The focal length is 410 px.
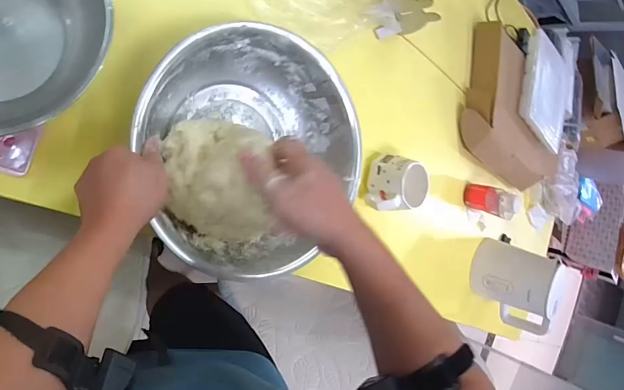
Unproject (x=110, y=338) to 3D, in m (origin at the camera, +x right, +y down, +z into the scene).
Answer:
(-0.252, 0.181, 0.458)

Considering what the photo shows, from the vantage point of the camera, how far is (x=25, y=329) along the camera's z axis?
0.235m

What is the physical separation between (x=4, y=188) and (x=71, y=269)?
0.209 meters

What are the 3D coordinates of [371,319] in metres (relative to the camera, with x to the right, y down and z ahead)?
(0.060, 0.113, 0.375)

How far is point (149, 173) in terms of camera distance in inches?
15.10

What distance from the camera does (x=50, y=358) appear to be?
0.754ft

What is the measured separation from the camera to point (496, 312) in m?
1.133

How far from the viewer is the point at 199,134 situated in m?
0.491

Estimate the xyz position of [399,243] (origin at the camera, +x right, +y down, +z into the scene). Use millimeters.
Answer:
(187, 95, 856)

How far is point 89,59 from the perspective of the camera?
36.6 cm

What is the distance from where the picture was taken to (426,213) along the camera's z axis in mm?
891

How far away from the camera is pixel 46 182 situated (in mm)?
425

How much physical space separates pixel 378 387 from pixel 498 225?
0.896 metres

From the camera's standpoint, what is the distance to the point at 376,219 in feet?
2.737
